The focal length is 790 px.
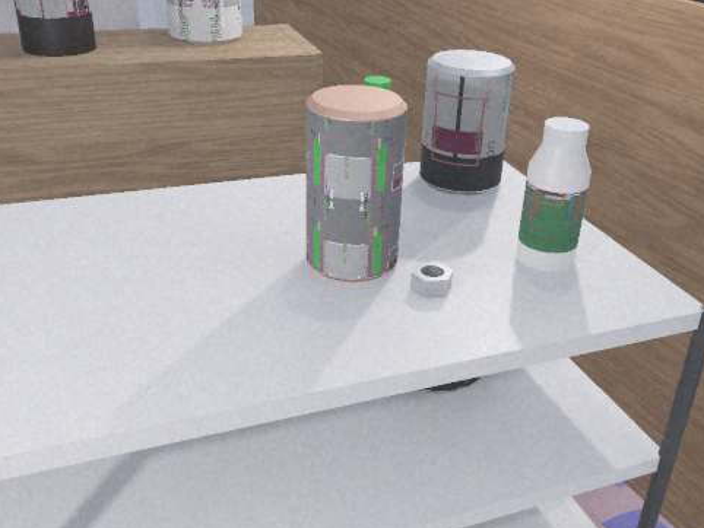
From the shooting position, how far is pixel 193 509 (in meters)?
0.535

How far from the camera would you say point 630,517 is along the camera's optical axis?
2.382 ft

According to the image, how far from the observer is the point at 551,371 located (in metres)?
0.681

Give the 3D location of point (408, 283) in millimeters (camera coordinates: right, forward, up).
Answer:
(40, 547, -14)

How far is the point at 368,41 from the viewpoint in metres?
1.738

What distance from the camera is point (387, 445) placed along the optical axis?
23.37 inches

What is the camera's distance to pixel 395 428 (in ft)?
2.006

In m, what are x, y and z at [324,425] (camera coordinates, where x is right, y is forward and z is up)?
(-0.020, 0.613, -0.126)

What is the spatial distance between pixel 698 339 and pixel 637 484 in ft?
2.664

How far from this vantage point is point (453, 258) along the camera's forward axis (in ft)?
1.905

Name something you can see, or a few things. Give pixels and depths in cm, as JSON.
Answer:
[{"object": "can", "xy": [354, 181], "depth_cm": 50.6}]

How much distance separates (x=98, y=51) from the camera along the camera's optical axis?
88.0 centimetres

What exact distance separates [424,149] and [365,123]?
20.9 cm

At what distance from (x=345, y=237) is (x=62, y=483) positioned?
0.858 ft
